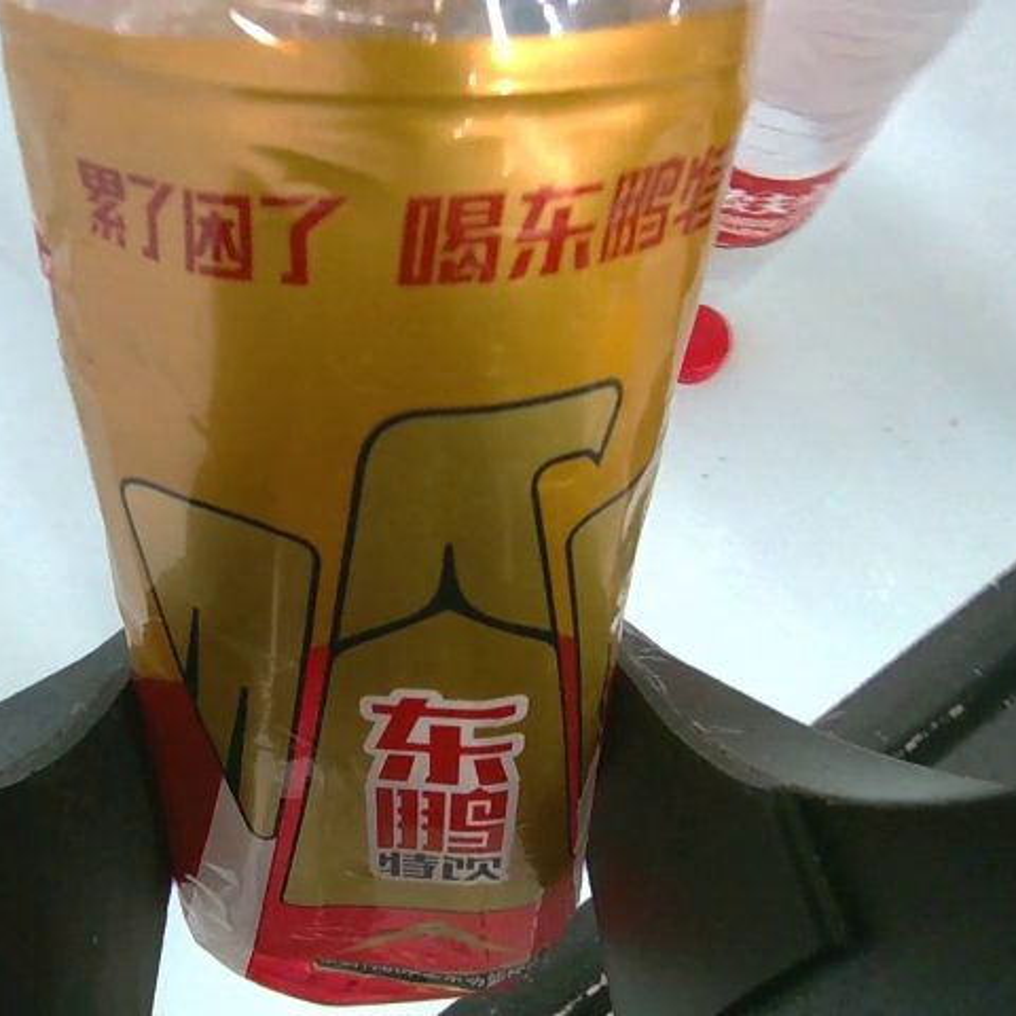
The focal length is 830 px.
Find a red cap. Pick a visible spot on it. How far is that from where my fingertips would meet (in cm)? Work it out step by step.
Where the fingertips would meet: at (386, 612), depth ≈ 14.9 cm
Red cap: at (712, 337), depth ≈ 33.4 cm
Ahead = object depth − fingertip depth = 33.4 − 14.9 = 18.5 cm
Right of the fingertips ≈ 13.0 cm
Down from the fingertips ≈ -8.9 cm
Distance = √(ahead² + right² + down²) = √(18.5² + 13.0² + (-8.9)²) = 24.3 cm
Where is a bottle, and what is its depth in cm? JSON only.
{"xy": [373, 248], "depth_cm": 5.9}
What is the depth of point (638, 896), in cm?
10.4
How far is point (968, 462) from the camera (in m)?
0.33
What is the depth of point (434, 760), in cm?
9.2
